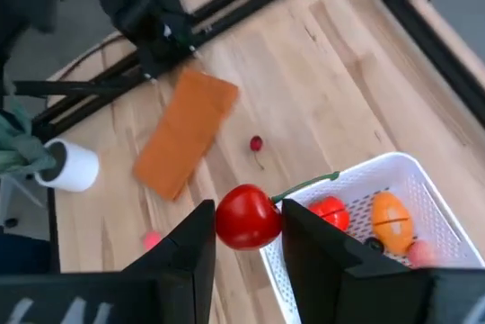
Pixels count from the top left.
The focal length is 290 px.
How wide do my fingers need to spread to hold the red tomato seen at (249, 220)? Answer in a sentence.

I'd put it at 2.2 centimetres.

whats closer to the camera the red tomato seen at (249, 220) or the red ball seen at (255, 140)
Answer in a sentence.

I'd say the red tomato.

